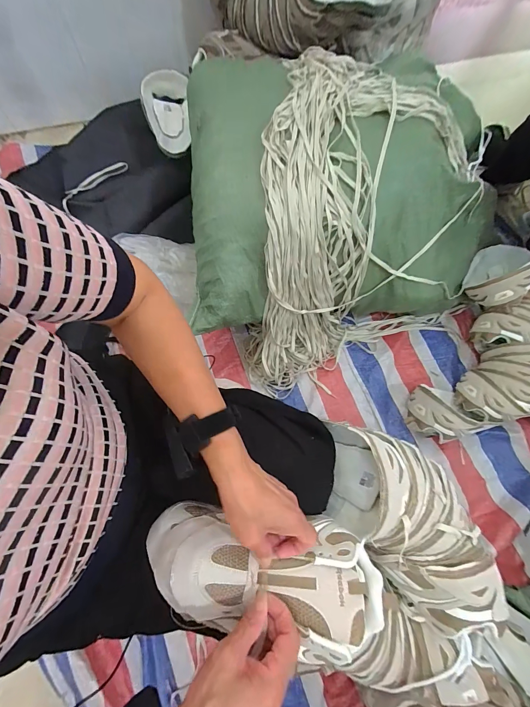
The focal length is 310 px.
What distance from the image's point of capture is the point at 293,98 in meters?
0.586

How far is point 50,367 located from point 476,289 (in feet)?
2.951

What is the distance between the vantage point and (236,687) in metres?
0.248

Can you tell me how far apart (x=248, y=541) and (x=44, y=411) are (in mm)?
221

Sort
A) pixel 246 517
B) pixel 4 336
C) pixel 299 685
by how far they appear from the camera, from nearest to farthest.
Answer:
pixel 4 336 < pixel 246 517 < pixel 299 685

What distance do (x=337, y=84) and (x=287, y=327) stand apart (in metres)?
0.476

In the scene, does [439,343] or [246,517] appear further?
[439,343]

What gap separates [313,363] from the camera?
0.819 meters

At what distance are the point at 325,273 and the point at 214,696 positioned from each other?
609 millimetres

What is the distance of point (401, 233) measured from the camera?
63.0cm

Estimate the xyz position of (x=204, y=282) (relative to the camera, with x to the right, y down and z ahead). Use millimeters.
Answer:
(-130, -150, 661)

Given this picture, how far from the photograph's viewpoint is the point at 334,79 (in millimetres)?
608

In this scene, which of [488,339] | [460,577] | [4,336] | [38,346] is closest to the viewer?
[4,336]

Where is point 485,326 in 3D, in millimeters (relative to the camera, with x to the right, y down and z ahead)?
(552, -66, 776)

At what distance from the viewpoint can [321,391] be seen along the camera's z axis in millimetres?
822

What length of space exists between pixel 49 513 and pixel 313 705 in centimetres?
73.9

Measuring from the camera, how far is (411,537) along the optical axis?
404mm

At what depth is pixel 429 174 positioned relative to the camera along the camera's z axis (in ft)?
1.896

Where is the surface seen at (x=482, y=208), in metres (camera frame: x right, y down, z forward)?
(0.538, -0.356, 0.774)

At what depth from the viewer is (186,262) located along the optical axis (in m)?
0.816

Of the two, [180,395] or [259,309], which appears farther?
[259,309]

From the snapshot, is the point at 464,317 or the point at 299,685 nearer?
the point at 299,685

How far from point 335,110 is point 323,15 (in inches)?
12.31
